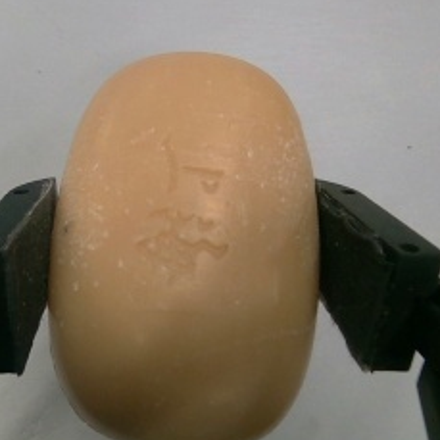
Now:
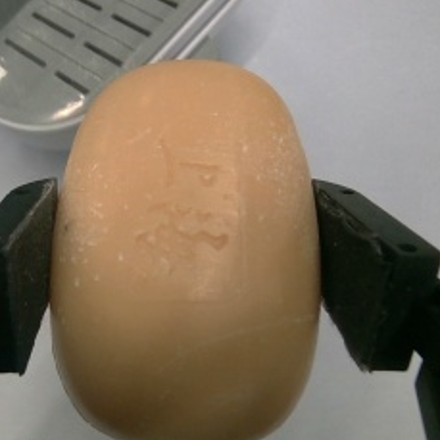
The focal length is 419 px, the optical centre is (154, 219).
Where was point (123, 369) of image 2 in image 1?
moved
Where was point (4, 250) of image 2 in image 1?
on the gripper
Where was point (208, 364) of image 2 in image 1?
moved
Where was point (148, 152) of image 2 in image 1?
moved
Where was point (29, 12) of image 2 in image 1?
out of view
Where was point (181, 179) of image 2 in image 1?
moved
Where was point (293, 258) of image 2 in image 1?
moved
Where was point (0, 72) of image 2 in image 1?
out of view
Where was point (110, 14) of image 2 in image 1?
out of view
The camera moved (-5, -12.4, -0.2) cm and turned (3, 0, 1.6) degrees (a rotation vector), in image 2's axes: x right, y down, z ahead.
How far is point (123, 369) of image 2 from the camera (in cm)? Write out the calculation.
Same point in image 1: it moved, so can't triangulate
Estimated depth ≈ 7.7 cm
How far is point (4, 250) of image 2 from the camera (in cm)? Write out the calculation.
Same point in image 1: it moves with the camera, so can't triangulate
Estimated depth ≈ 7.1 cm
